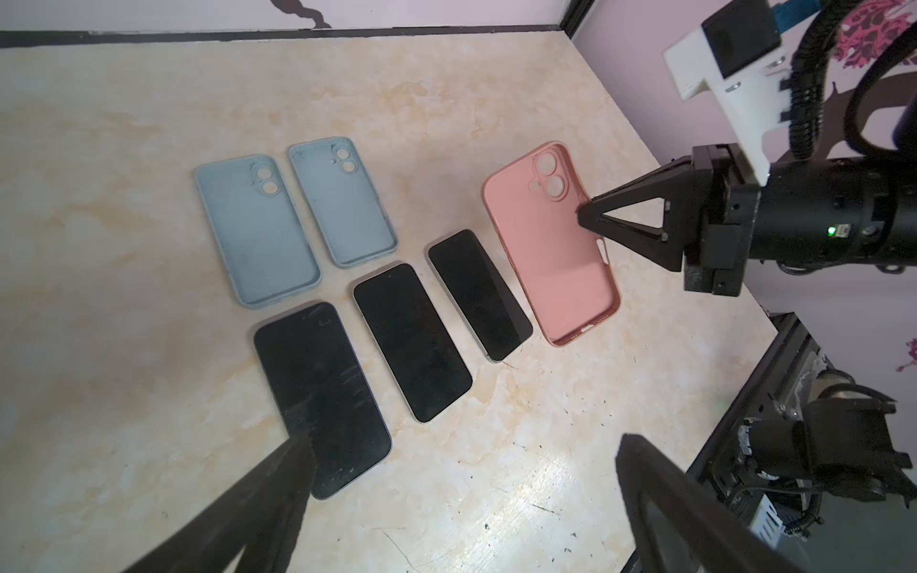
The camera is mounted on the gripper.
Which of the bare black pale-rimmed phone located at (485, 301) and the pink phone case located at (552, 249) is closer to the fingertips of the robot arm?

The pink phone case

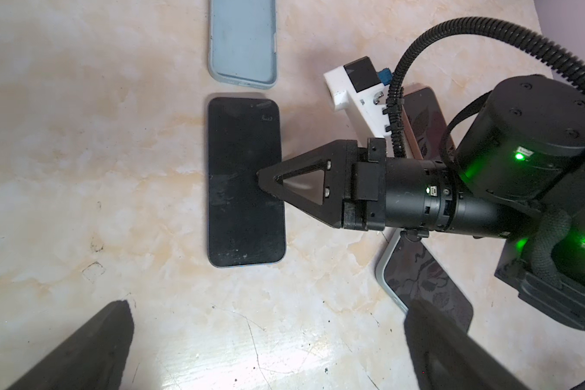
Which of the bare black phone located at (246, 215) and the light blue case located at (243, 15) is closer to the fingertips of the robot arm?

The bare black phone

